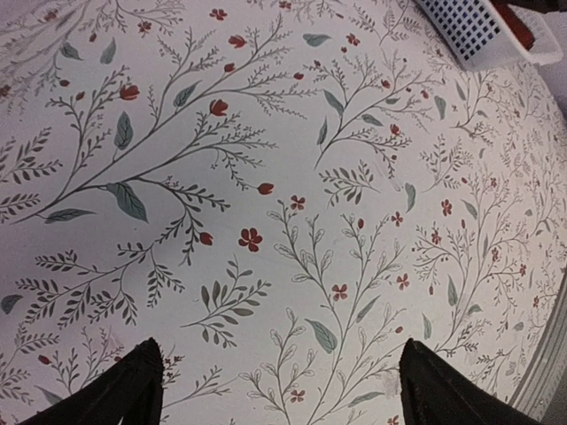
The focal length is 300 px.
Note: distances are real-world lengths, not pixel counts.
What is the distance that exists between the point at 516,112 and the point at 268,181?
1.425ft

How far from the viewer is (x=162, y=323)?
0.599ft

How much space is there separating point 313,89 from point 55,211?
0.758ft

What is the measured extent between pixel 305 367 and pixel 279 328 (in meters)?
0.037

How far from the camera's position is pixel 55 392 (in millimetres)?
147

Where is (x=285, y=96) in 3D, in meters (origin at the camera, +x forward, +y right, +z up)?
(0.243, 0.004, 0.095)

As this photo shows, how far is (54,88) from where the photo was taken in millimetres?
188

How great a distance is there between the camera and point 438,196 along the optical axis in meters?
0.271

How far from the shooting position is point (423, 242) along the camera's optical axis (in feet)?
0.833

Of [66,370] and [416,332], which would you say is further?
[416,332]

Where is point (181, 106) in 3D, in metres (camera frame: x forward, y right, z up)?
(0.216, -0.077, 0.078)

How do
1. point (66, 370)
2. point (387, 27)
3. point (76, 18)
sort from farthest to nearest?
point (387, 27)
point (76, 18)
point (66, 370)

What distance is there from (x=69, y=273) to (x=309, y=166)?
196 mm

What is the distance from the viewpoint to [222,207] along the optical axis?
211 mm

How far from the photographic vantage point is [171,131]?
0.210m

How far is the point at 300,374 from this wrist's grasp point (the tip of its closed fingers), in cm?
13.0

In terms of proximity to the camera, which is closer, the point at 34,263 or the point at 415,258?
the point at 34,263

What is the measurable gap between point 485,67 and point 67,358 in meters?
0.533

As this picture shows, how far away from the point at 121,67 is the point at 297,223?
193 mm

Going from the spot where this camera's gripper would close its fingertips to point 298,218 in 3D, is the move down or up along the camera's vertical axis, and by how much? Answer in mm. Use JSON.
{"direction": "up", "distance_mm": 44}

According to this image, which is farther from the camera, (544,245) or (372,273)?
(544,245)

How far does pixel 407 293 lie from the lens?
0.239 metres

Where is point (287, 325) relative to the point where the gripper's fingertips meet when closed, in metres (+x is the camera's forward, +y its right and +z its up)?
(0.112, 0.004, -0.033)

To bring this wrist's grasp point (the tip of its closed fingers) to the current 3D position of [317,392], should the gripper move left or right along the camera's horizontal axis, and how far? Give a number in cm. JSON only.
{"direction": "right", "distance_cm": 2.8}

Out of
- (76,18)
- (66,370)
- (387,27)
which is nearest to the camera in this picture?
(66,370)

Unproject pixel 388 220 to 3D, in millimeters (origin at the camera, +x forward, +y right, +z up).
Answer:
(247, 92, -11)

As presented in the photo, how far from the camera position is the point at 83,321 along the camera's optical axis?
0.166m
